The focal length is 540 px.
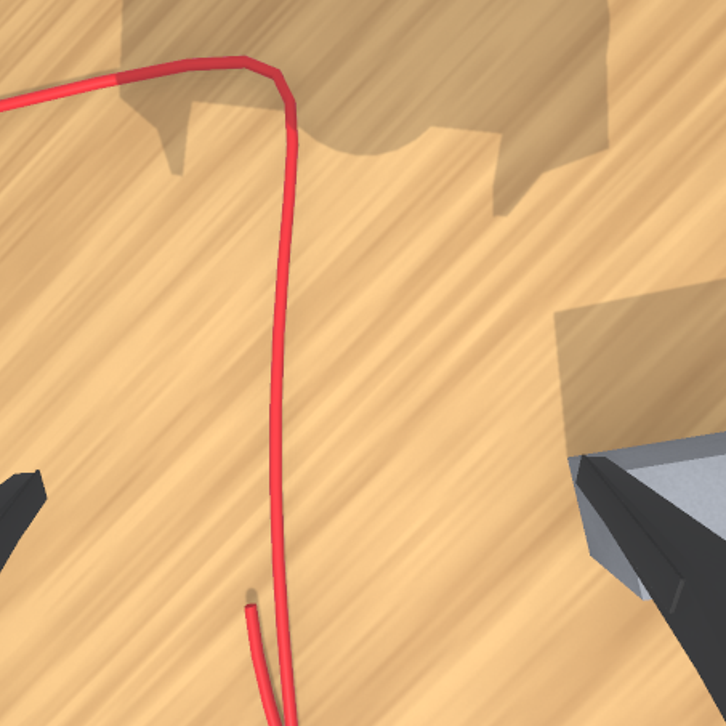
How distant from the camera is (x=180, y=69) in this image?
170mm

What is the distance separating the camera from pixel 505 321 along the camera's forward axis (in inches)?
6.18

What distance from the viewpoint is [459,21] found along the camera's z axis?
165 millimetres

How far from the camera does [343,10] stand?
6.65 inches

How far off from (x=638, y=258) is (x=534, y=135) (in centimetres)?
4.7

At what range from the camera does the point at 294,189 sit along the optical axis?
163 mm

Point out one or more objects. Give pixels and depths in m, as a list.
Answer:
- block [702,486]: 0.117 m

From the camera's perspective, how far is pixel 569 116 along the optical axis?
0.525 feet

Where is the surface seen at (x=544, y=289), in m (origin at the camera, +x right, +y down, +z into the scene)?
(0.052, -0.021, 0.157)

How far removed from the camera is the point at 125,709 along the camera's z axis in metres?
0.158

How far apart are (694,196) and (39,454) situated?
211mm

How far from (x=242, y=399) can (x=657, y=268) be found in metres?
0.125

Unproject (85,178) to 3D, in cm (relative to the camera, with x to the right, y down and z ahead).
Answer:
(-9.3, -6.2, 17.3)

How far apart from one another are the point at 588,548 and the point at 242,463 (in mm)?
99

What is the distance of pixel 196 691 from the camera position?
15.7cm
